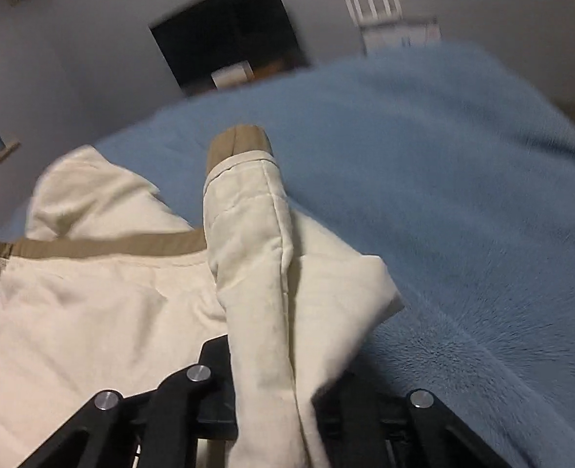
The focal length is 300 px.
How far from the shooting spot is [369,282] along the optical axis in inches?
4.04

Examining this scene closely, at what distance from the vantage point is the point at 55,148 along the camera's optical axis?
168.1cm

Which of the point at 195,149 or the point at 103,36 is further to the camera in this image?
the point at 103,36

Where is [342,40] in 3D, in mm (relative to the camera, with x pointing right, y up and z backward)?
(288, 949, -1243)

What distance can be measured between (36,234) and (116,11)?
1.944m

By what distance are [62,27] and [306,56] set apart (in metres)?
1.902

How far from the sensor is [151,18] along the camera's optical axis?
4.411 ft

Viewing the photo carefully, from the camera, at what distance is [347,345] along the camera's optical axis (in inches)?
3.41

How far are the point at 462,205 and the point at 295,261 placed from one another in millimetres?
166

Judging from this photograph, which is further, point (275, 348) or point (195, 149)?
point (195, 149)

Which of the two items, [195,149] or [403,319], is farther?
[195,149]

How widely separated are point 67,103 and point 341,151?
2440 mm

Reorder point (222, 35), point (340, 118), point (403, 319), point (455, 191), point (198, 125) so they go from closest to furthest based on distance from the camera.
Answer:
point (403, 319) < point (455, 191) < point (340, 118) < point (198, 125) < point (222, 35)

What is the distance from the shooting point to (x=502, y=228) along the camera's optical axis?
0.174m

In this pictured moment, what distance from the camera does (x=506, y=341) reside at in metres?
0.130

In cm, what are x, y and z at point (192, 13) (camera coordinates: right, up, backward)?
(-46.4, 114.3, -119.0)

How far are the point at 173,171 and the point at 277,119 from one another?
19.5 cm

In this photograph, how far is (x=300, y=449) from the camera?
0.066m

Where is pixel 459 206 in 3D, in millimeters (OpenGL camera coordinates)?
(134, 22, -205)

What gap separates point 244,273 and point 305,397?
5.0cm

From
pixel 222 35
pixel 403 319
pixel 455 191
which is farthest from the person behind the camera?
pixel 222 35

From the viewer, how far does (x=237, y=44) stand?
1300 millimetres

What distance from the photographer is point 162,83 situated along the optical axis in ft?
5.380
